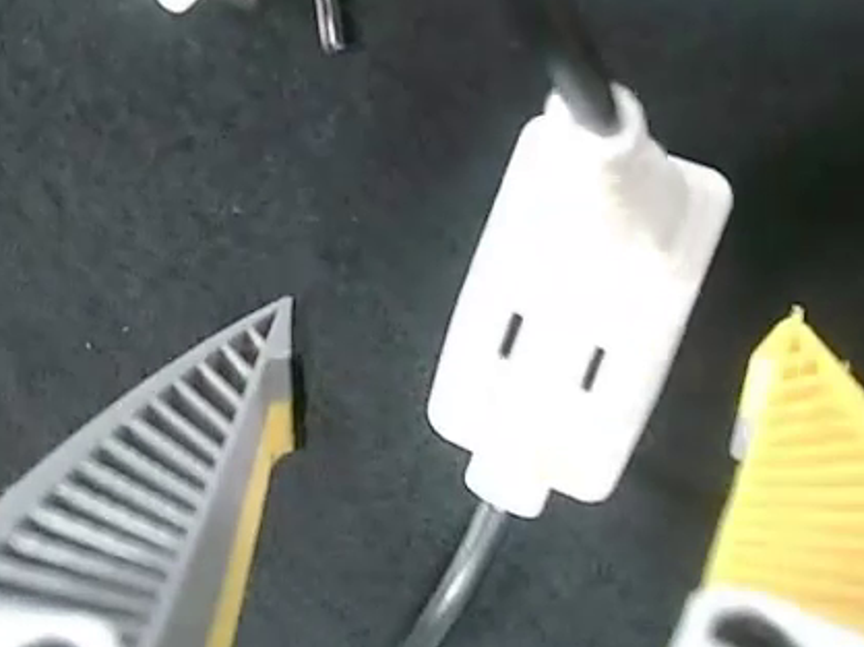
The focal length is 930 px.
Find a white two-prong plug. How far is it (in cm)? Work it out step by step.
Pixel: (606, 226)
Opposite edges: (472, 265), (677, 343)
Span in pixels = √((677 - 472)² + (343 - 265)²) = 219 px
Physical span ≈ 2.5 cm
Distance = focal length · physical span / span in pixels = 930 · 2.5 / 219 = 10.6 cm
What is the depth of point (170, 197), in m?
0.14
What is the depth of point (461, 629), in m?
0.13
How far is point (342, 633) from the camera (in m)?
0.13
